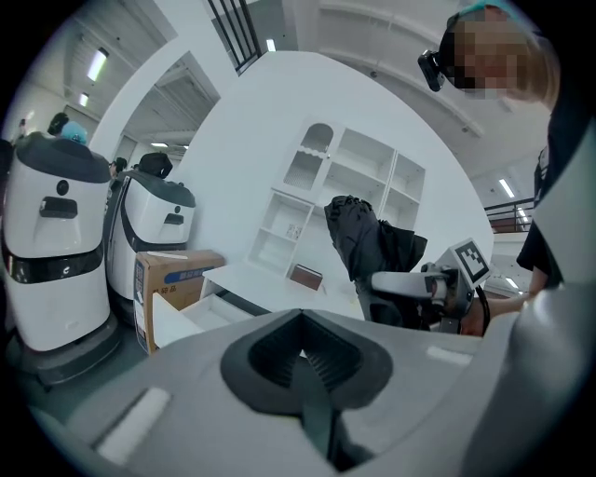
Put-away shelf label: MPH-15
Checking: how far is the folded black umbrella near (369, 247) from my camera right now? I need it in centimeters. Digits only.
17.5
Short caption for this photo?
Gripper view of a white desk and shelves
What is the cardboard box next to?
A white and black robot
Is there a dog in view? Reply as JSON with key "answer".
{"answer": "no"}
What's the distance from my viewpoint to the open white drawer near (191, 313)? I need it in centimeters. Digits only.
43.3
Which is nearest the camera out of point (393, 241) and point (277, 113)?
point (393, 241)
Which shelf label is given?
MPH-15
